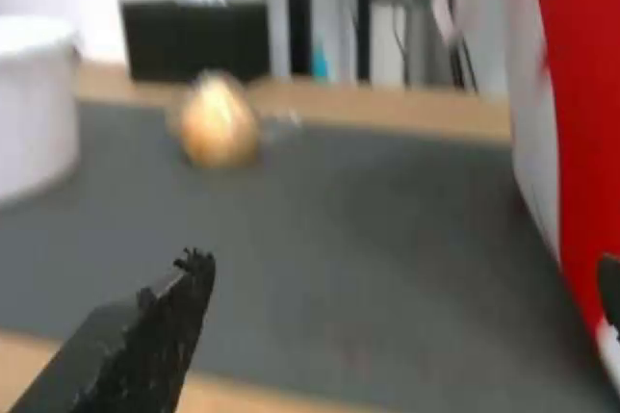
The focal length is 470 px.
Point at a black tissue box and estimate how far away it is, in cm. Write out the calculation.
Pixel: (177, 38)
Endpoints: (125, 39), (269, 39)
Size in the image = 269 - 125 = 144 px
Real size ≈ 22.6 cm
Distance = focal length · real size / size in the image = 470 · 22.6 / 144 = 73.8 cm
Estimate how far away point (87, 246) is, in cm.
35.1
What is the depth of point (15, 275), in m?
0.320
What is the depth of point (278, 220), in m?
0.385
